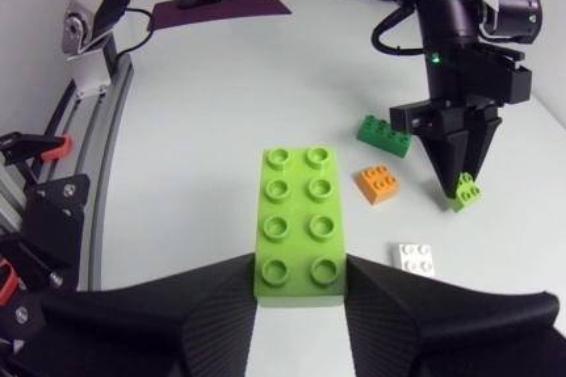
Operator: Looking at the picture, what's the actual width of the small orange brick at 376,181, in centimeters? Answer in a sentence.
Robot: The small orange brick at 376,181 is approximately 4 centimeters in width.
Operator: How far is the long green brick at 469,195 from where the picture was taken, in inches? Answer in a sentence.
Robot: From where the picture was taken, the long green brick at 469,195 is about 11 inches away.
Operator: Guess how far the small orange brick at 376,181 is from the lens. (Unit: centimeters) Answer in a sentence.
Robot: The distance from the camera to the small orange brick at 376,181 is 29 centimeters.
